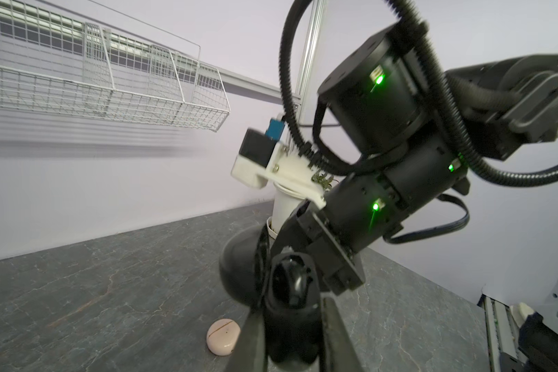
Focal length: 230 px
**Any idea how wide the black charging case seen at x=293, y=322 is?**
1.9 cm.

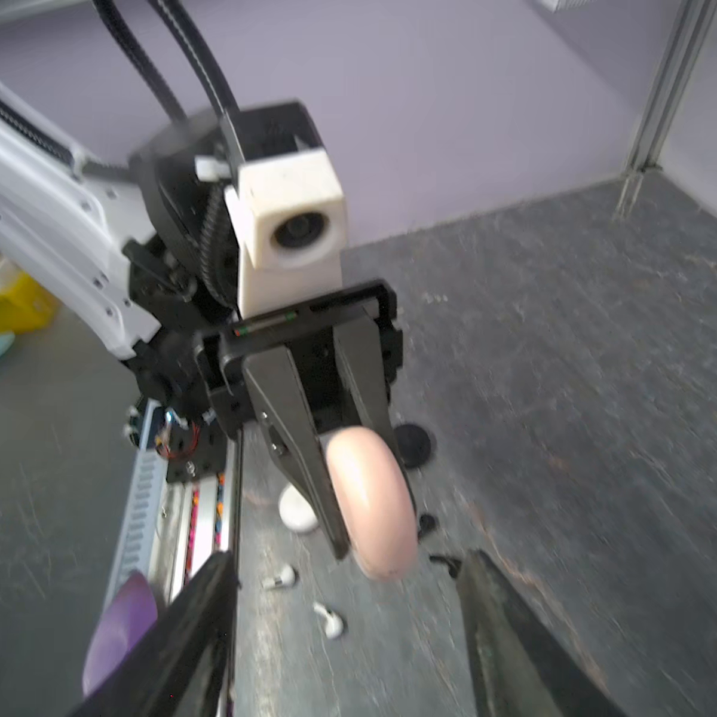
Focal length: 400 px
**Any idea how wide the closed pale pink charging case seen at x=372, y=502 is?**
2.4 cm.

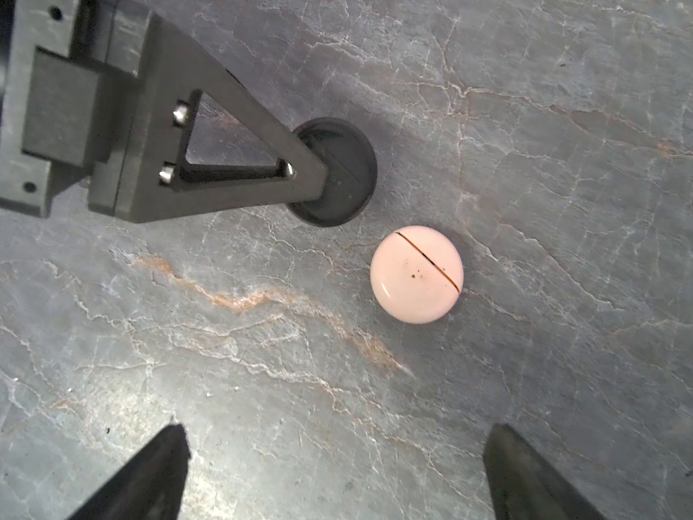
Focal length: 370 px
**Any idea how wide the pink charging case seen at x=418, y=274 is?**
4.9 cm.

